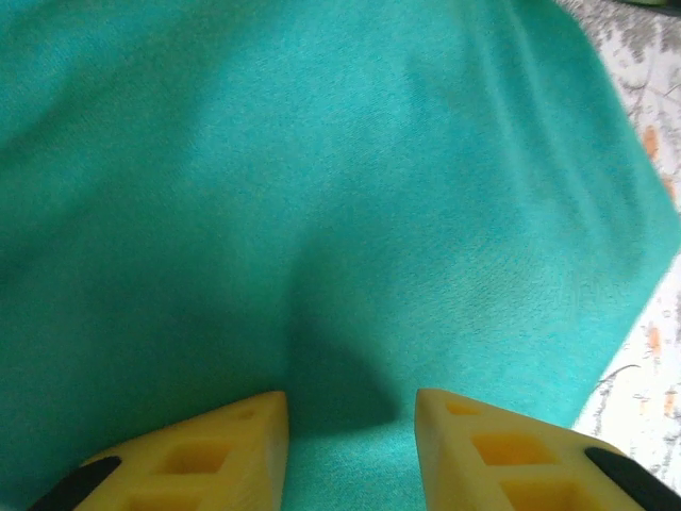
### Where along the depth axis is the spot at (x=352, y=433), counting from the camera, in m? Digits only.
0.106

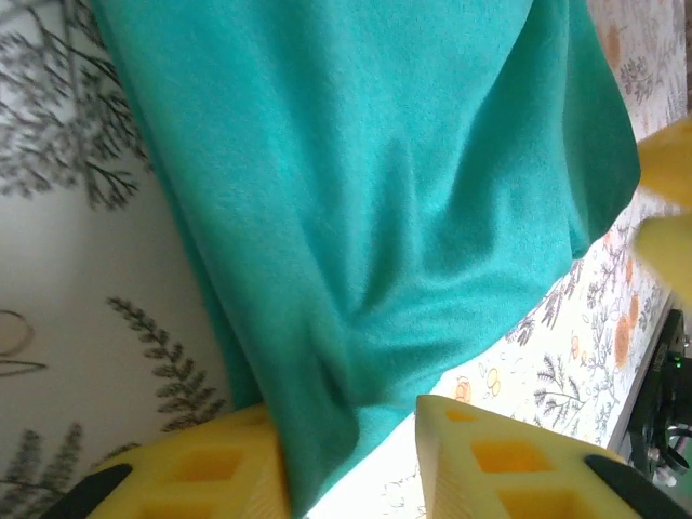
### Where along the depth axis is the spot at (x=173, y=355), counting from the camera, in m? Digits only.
0.082

